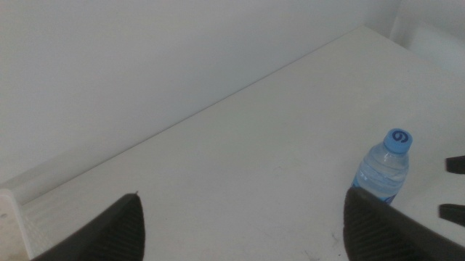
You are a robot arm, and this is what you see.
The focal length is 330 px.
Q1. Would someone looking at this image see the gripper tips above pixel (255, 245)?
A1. Yes.

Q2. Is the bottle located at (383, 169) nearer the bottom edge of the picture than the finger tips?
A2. No.

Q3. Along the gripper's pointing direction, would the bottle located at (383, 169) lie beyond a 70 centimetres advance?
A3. no

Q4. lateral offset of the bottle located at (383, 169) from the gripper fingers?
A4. Roughly 203 millimetres to the right.

